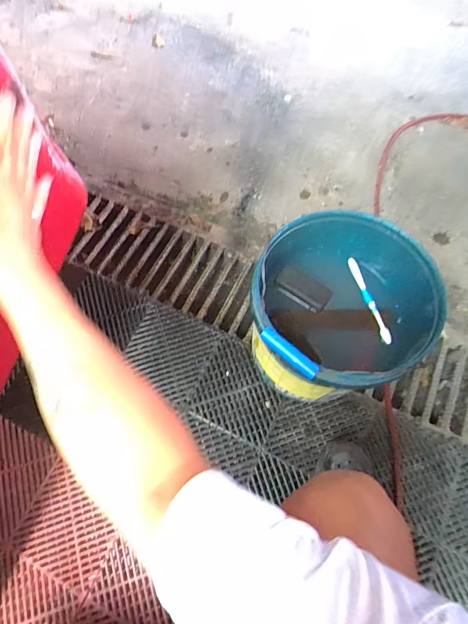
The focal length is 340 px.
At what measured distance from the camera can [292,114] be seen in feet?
3.69

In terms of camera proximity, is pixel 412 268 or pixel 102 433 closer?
pixel 102 433

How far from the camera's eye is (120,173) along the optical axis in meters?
1.06

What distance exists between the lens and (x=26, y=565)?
2.296 ft

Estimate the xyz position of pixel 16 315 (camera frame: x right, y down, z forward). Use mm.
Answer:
(-195, 3, 304)

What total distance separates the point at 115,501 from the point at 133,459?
38 mm

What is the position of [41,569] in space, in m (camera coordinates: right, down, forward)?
(-0.394, 0.527, 0.694)

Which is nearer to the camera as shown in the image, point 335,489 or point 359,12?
point 335,489

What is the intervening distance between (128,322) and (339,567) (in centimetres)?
74.2

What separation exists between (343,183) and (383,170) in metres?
0.14

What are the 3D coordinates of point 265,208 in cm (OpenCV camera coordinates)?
(9.3, -30.5, 99.8)

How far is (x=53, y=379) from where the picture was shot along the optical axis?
0.31m

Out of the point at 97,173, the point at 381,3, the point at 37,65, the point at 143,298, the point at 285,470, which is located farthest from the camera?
the point at 381,3

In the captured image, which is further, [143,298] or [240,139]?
[240,139]

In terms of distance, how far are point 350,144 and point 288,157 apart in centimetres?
24.5

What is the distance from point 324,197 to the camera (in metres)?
1.01

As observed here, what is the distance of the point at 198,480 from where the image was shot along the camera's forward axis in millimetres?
305

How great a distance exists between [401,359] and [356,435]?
9.88 inches

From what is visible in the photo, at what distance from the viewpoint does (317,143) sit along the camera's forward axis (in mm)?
1078

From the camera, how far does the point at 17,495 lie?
751mm

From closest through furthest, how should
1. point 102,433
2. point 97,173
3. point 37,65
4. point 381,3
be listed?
point 102,433, point 97,173, point 37,65, point 381,3

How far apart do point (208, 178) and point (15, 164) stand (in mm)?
764

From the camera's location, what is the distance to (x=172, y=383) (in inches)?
32.31
